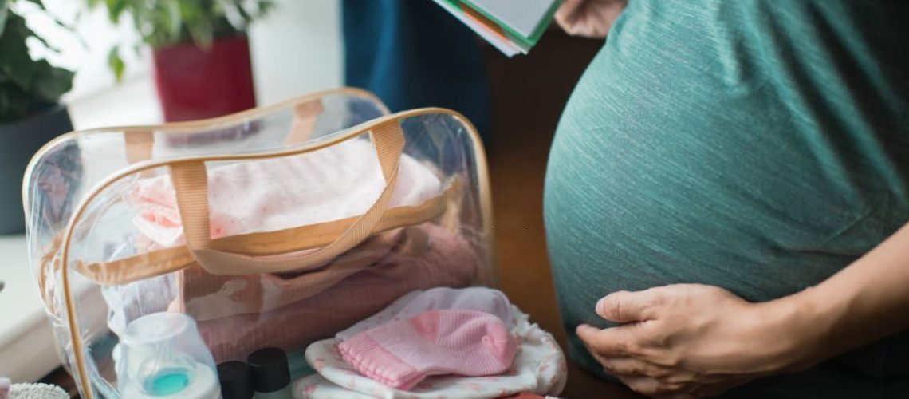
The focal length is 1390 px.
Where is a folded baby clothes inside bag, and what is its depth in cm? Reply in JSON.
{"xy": [281, 191], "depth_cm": 112.9}
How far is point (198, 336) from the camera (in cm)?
107.0
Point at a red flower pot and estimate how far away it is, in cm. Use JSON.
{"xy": [205, 79], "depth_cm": 170.4}
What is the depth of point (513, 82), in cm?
207.9
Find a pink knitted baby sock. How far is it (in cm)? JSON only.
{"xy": [430, 348], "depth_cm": 111.0}
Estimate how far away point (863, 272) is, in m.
0.964
